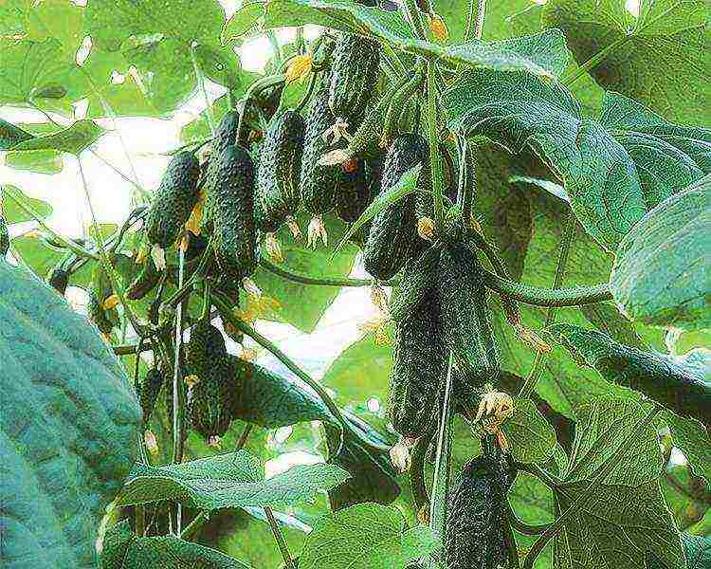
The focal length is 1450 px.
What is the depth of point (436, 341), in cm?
104.3
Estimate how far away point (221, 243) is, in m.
1.199
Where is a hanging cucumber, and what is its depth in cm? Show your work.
Pixel: (466, 318)
Endpoints: (453, 242), (480, 392)
Apparent size = √((480 − 453)² + (392 − 242)²) = 152 px
True size ≈ 10.6 cm
Depth = focal length × true size / apparent size = 1450 × 10.6 / 152 = 101.1 cm
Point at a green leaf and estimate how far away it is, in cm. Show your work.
Pixel: (227, 483)
Endpoints: (124, 485), (346, 477)
Apparent size = √((346 − 124)² + (485 − 477)²) = 222 px
True size ≈ 14.6 cm
Depth = focal length × true size / apparent size = 1450 × 14.6 / 222 = 95.4 cm
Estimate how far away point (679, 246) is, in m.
0.830
